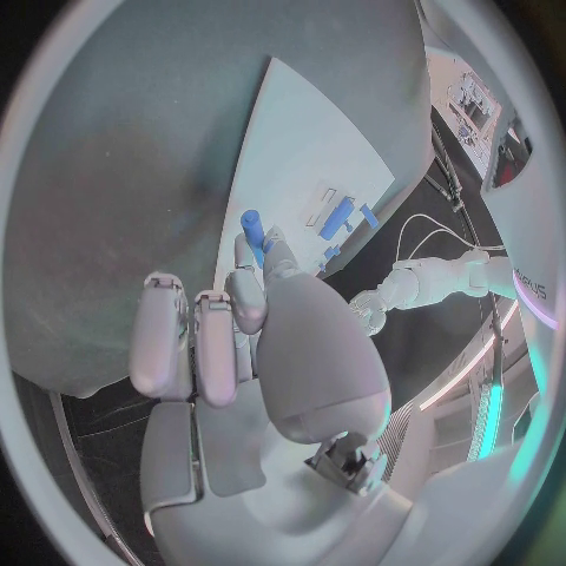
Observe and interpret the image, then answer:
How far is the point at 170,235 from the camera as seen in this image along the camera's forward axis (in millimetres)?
118

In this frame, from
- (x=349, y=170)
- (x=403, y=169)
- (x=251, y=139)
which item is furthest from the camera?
(x=403, y=169)

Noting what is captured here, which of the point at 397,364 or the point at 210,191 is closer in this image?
the point at 210,191

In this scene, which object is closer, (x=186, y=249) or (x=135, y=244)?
(x=135, y=244)

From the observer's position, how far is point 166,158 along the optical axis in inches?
2.91

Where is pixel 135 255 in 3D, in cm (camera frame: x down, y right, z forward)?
(-1.9, -12.2, 10.4)

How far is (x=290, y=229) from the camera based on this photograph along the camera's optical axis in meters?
0.222

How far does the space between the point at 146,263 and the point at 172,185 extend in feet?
0.225

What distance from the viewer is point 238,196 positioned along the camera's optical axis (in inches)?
5.06

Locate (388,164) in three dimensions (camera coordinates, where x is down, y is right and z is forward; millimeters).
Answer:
(-186, 218, 235)

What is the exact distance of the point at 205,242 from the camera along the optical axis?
15.2cm

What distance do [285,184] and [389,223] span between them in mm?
788

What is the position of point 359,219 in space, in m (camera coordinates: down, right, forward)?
(-0.129, 0.208, 0.364)

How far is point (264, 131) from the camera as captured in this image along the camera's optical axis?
0.095m

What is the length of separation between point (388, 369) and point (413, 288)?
34.78 inches

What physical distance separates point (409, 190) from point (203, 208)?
0.768 meters

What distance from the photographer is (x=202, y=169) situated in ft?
0.314

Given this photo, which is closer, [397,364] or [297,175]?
[297,175]

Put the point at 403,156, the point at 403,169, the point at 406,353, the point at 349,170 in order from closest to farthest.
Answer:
the point at 349,170 < the point at 403,156 < the point at 403,169 < the point at 406,353

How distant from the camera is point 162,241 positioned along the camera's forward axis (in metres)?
0.116

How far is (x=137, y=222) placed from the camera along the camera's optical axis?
8.8cm

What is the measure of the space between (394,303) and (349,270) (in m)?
0.577

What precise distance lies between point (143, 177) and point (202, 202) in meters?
0.051
